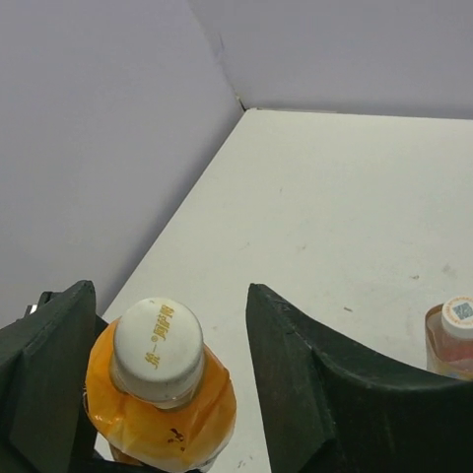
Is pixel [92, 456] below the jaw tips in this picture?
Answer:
yes
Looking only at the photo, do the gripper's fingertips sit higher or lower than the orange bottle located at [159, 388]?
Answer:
higher
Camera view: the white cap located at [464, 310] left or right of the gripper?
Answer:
right
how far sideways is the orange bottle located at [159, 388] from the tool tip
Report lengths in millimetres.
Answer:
3 mm to the left
